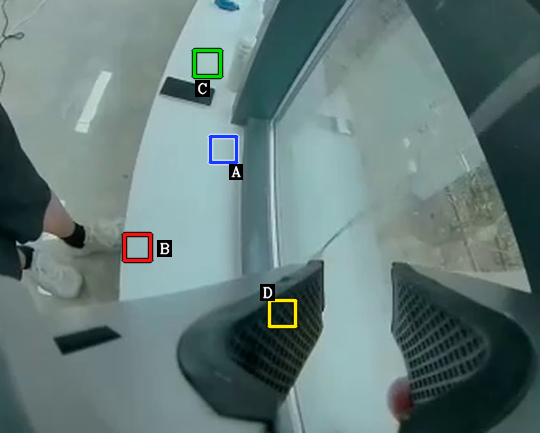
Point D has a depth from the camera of 9.4 cm.
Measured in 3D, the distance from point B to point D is 60.7 cm.
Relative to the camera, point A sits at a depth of 71.0 cm.
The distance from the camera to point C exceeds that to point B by 15.0 cm.
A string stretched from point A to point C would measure 33.8 cm.
